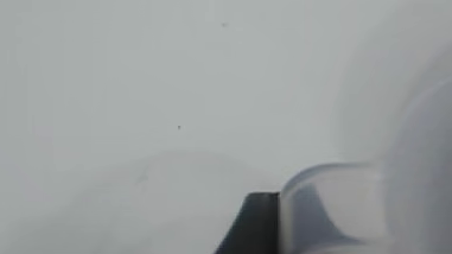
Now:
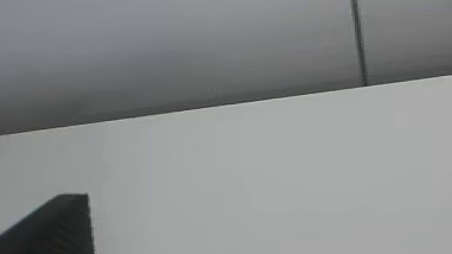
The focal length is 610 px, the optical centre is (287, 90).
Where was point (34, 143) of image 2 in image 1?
out of view
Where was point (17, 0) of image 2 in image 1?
out of view
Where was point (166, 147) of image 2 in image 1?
out of view
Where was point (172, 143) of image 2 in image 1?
out of view
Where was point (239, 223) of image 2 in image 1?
out of view
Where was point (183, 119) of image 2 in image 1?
out of view
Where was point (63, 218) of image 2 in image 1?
on the gripper
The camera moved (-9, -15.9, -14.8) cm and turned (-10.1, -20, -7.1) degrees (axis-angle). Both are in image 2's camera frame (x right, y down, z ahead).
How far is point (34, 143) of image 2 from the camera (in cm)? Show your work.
Match in image 1: out of view, so can't triangulate
Estimated depth ≈ 53.9 cm
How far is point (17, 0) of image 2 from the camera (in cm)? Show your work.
Match in image 1: out of view, so can't triangulate
Estimated depth ≈ 54.6 cm
